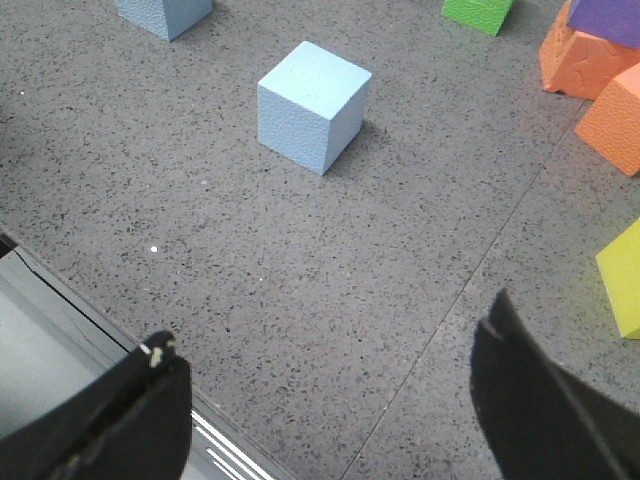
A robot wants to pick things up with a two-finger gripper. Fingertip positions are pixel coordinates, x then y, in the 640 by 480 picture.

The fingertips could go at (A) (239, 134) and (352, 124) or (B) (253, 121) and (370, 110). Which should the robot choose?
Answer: B

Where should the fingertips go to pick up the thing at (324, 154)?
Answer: [[252, 115], [368, 105]]

